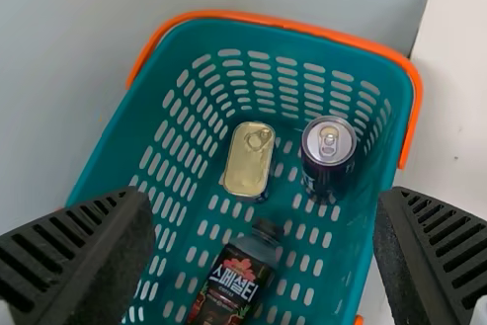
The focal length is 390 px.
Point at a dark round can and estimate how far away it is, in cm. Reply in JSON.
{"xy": [329, 141], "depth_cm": 38.6}
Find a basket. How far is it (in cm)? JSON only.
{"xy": [222, 69], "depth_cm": 47.1}
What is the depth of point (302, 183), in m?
0.53
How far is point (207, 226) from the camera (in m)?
0.52
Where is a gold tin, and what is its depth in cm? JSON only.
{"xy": [248, 163], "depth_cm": 49.3}
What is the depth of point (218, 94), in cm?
49.7
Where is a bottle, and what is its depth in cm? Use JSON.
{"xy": [244, 267], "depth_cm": 42.9}
